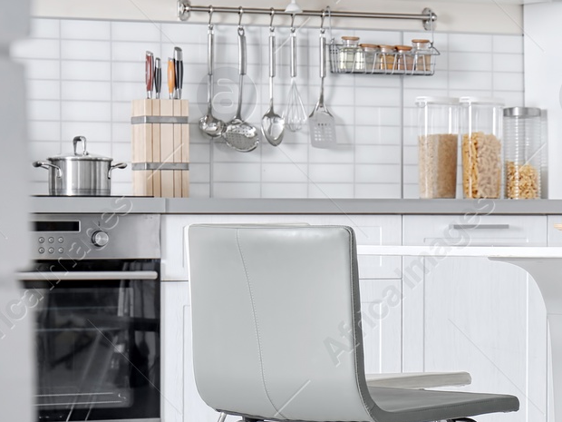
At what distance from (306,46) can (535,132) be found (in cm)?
81

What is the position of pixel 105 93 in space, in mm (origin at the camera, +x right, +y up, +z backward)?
(-535, 357, -4904)

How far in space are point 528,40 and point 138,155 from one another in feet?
4.74

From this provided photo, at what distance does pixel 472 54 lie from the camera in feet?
17.3

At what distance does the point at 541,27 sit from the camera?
5.23 meters

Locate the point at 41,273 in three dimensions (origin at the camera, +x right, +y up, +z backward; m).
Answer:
(-0.63, -0.17, -4.24)

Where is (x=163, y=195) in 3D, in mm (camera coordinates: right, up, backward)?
(-352, 46, -4793)

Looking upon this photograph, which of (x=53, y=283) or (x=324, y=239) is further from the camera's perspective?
(x=53, y=283)

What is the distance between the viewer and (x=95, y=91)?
4895mm

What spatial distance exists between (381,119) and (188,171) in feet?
2.47

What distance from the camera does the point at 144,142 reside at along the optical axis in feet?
15.6

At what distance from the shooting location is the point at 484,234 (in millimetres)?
4647

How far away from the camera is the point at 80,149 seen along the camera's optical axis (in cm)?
482

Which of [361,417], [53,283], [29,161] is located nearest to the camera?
[29,161]

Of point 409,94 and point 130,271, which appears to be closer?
point 130,271

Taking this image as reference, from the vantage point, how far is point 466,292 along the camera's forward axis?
459 centimetres

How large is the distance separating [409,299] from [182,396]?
710mm

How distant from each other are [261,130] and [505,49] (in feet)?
3.01

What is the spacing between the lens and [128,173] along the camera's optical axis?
16.1 feet

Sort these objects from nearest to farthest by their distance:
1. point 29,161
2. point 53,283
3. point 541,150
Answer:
point 29,161 < point 53,283 < point 541,150

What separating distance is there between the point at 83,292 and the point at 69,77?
0.85 metres

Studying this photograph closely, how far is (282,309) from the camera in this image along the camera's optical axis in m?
2.83

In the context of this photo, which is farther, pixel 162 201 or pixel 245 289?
pixel 162 201
